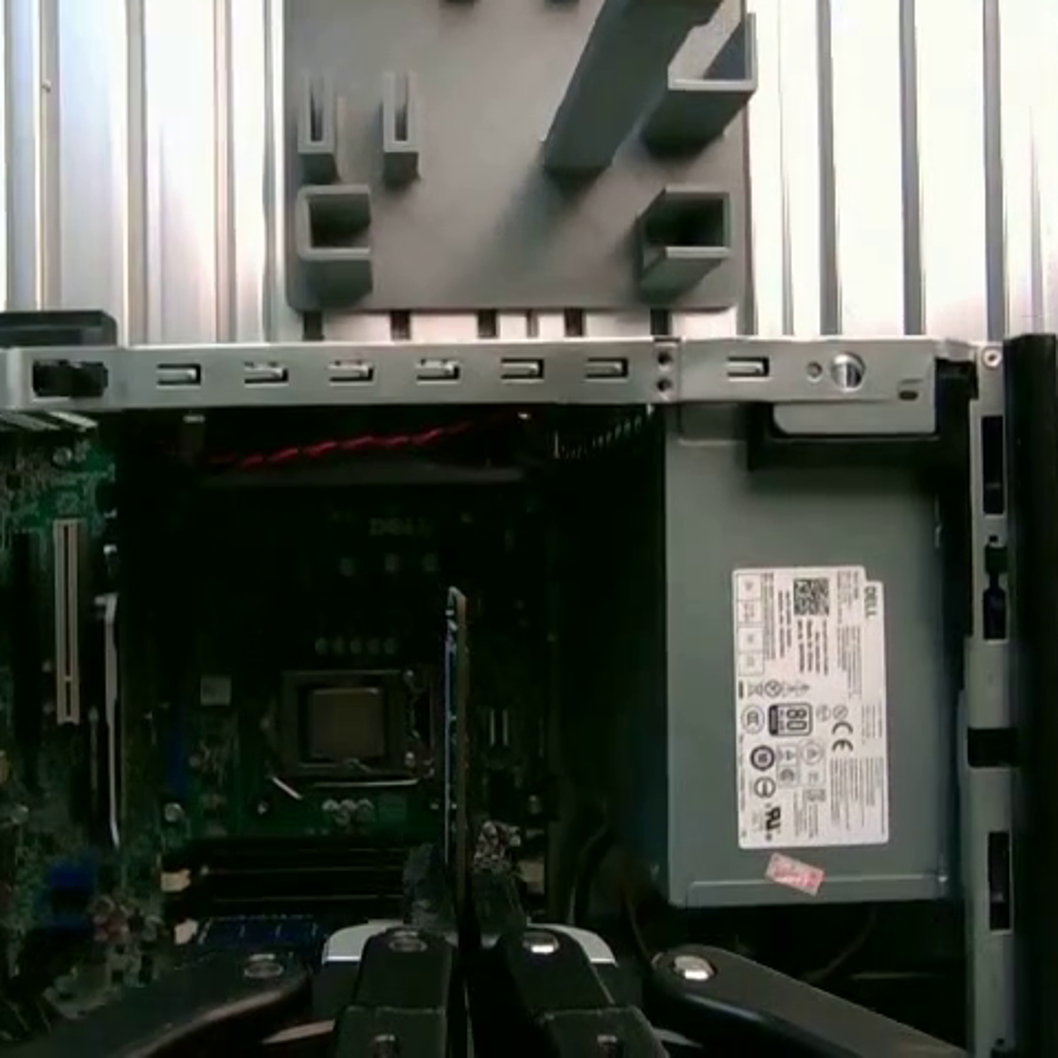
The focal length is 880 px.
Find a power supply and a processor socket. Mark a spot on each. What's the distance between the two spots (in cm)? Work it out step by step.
Power supply: at (801, 664), depth ≈ 24.1 cm
Processor socket: at (344, 726), depth ≈ 37.6 cm
Gap in the image plane ≈ 14.2 cm
Depth gap = 37.6 − 24.1 = 13.5 cm
Straight-line distance = √(gap in the image plane² + depth gap²) = √(14.2² + 13.5²) = 19.6 cm
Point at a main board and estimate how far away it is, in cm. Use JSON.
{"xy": [31, 860], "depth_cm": 37.6}
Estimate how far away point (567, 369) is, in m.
0.226
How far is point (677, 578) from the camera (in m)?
0.241
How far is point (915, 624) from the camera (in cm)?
24.1
